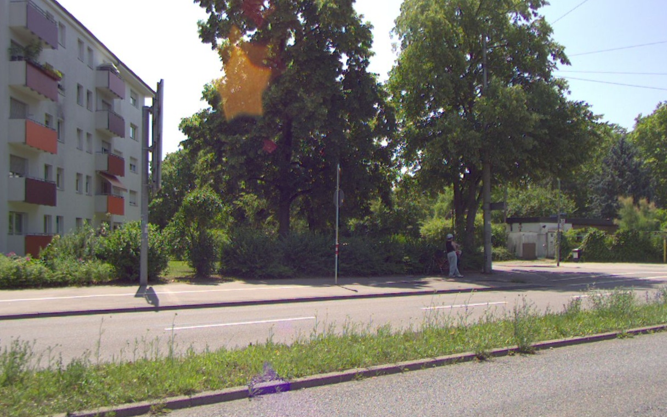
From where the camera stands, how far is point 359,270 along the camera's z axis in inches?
859

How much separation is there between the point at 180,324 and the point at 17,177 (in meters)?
19.9

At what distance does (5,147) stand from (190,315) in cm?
1971

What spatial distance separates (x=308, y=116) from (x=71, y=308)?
46.5 feet

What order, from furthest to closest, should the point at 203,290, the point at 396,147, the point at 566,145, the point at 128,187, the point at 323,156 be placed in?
the point at 128,187 > the point at 396,147 > the point at 323,156 > the point at 566,145 > the point at 203,290

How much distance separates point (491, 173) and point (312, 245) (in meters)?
11.3

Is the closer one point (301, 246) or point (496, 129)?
point (301, 246)

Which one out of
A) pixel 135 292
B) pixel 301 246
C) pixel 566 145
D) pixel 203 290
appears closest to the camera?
pixel 135 292

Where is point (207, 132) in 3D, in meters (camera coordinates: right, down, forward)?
(-6.11, -3.50, 25.60)

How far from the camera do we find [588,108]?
84.6 ft

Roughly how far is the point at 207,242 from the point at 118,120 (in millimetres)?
22587

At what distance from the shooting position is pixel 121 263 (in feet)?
54.5

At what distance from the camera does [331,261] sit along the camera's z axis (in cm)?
2121

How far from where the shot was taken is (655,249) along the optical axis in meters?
39.2

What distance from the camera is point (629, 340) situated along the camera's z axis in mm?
7807

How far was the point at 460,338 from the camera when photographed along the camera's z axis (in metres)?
7.11

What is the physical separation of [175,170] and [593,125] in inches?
1627

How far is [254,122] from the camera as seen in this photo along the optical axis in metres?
23.7

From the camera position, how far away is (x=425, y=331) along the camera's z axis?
7.45 meters

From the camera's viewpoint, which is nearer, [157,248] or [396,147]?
[157,248]

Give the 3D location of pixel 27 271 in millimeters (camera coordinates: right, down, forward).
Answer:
(-8800, 1740, 14649)

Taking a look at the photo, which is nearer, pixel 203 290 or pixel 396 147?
pixel 203 290

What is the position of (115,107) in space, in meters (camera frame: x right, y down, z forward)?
(-16.73, -7.46, 40.21)
